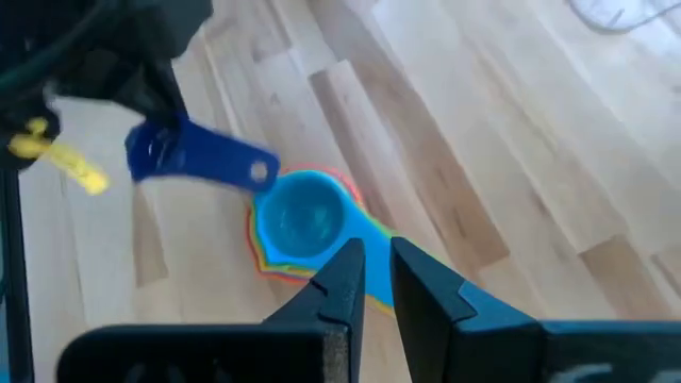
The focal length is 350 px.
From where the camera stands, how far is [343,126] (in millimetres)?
321

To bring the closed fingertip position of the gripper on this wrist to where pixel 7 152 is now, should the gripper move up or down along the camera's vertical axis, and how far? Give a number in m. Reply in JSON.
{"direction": "up", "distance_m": 0.036}

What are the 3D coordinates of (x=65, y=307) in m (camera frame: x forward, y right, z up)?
(0.306, -0.252, -0.102)

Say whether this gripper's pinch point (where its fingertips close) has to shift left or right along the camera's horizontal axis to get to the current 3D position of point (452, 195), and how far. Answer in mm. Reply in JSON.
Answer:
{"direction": "right", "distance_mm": 78}

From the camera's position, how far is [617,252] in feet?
0.847

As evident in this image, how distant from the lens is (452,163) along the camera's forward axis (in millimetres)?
296

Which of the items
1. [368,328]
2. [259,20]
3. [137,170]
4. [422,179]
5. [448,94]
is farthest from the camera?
[259,20]

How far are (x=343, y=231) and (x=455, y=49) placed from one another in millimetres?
222

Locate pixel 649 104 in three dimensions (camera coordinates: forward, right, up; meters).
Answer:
(0.287, 0.255, 0.075)

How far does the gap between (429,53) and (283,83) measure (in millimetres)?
145

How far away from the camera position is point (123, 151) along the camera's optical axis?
0.347 meters

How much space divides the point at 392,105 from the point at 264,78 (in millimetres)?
134

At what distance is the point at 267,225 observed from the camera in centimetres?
23.4

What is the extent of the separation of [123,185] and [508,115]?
0.367m

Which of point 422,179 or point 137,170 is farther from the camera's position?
point 422,179

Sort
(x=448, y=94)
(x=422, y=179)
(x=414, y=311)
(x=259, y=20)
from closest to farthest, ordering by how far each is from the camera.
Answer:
(x=414, y=311), (x=422, y=179), (x=448, y=94), (x=259, y=20)

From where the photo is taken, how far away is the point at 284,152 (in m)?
0.322

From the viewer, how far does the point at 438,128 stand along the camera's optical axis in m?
0.308

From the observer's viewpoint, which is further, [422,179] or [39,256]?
[39,256]

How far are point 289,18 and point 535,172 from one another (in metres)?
0.289

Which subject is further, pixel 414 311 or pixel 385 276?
pixel 385 276

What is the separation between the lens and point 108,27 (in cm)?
16.4

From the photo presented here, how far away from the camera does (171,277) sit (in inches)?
11.84

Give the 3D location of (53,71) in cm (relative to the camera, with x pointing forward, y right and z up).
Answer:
(16.3, -14.0, 5.8)

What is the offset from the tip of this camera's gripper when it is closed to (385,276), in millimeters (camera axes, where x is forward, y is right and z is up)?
(106, 14, -33)

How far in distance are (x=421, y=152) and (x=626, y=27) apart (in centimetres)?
22.1

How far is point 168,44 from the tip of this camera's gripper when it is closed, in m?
0.149
